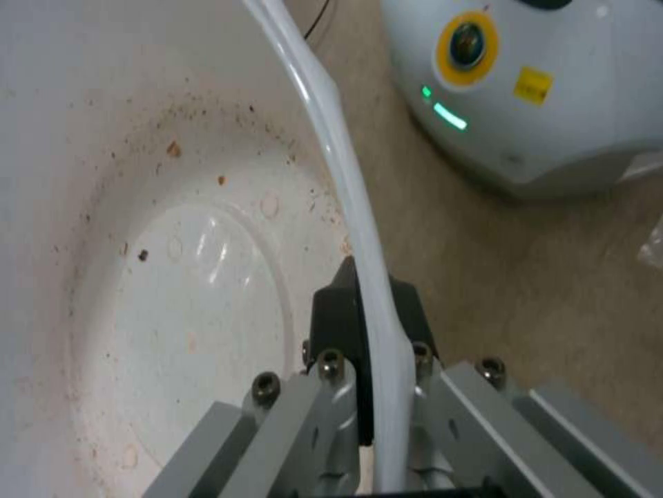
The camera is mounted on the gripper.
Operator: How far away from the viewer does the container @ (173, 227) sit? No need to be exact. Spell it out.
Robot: Nineteen centimetres.
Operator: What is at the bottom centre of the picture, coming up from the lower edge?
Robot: It is a metal robot gripper with black parts and bolts.
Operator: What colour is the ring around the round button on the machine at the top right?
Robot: The ring is yellow-orange.
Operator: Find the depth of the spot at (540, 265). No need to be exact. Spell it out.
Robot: Sixty-one centimetres.
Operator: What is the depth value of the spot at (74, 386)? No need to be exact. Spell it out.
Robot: Twenty centimetres.
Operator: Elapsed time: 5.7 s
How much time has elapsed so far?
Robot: 5.7 seconds have elapsed.
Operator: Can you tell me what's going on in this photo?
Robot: A metal gripper holds the rim of a white bin or bucket with small brown specks inside, while a rounded pale machine with green lights stands on a brownish floor nearby.
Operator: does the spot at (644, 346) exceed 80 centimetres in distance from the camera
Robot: Nope.
